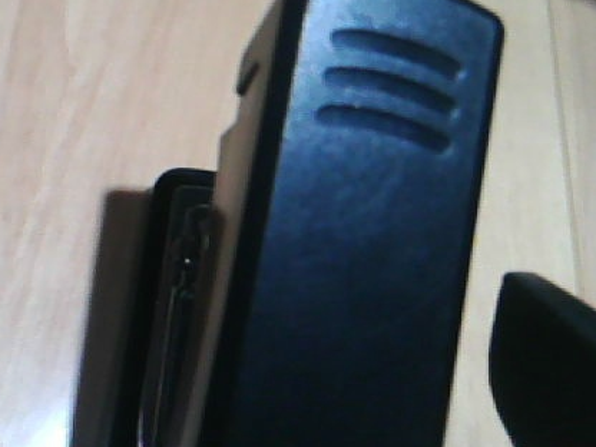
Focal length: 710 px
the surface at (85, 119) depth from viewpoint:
16 cm
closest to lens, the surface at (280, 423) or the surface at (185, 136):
the surface at (280, 423)
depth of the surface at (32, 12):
17 cm
